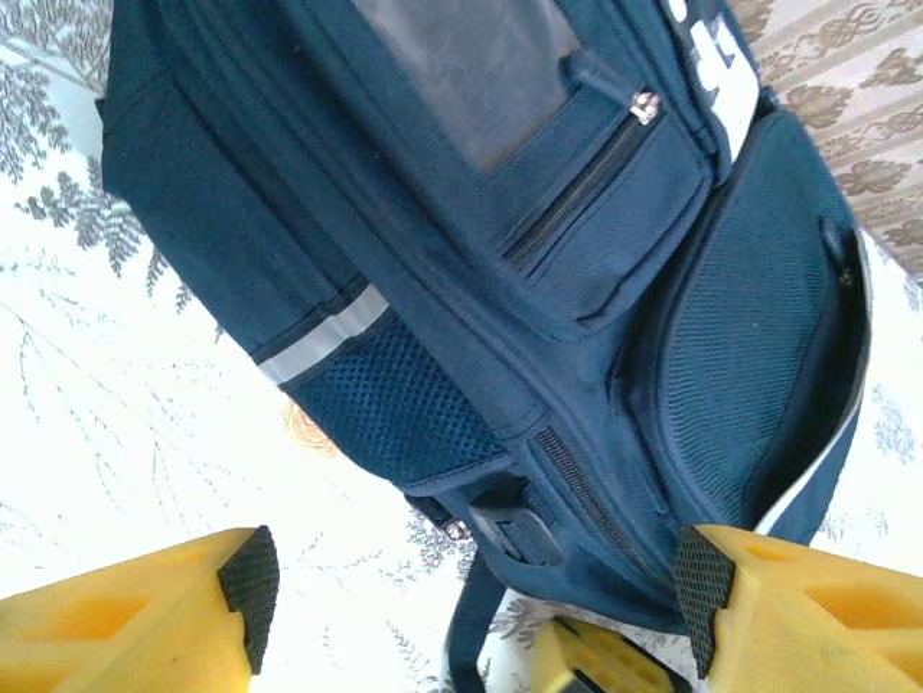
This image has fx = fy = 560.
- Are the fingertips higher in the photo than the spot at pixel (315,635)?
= yes
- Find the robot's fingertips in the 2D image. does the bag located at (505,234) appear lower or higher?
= higher
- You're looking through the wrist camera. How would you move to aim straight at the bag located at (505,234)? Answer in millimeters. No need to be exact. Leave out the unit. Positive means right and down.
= (10, -27)
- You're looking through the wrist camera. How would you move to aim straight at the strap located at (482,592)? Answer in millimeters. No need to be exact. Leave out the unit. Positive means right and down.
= (6, 170)
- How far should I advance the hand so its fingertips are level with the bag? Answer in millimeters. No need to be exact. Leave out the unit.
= 104
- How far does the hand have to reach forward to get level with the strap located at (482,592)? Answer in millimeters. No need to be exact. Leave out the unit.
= 138
